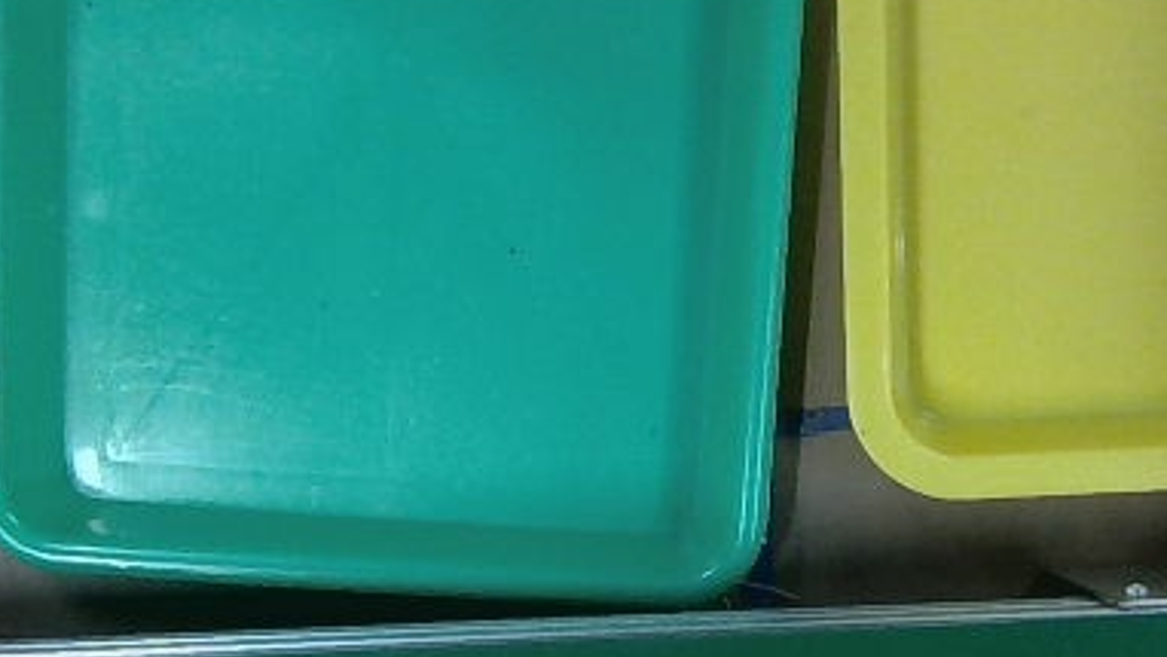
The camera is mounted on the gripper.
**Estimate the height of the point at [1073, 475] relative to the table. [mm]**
31 millimetres.

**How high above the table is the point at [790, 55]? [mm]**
27 millimetres.

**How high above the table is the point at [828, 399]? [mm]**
0 millimetres.

